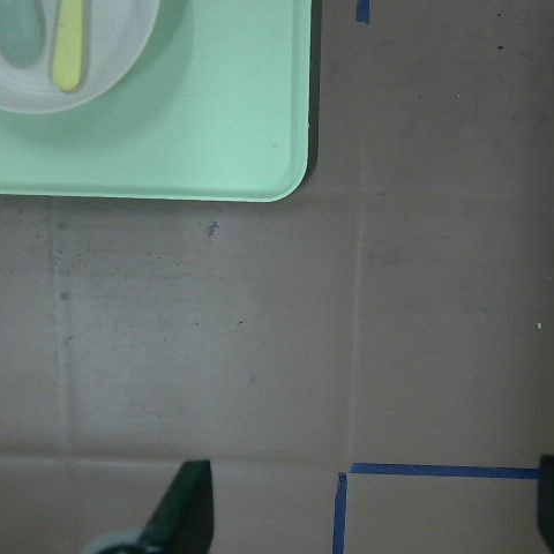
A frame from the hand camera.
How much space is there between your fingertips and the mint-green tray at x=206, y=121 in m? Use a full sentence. The distance separating the mint-green tray from the fingertips is 0.338m.
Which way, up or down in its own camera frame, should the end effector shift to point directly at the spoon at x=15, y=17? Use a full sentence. In this camera frame, the fingers aim at the spoon at x=15, y=17 once they move up.
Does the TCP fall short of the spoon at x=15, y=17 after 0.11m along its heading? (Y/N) Y
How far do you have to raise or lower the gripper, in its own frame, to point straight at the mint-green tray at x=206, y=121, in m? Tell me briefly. The gripper should go 0.154m up.
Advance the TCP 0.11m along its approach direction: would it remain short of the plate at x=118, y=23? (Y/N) Y
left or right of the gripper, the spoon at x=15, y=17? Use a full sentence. To line up with the spoon at x=15, y=17, the gripper must shift left.
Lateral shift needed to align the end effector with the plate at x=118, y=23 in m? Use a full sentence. The lateral shift required before the jaws line up with the plate at x=118, y=23 is 0.179m to the left.
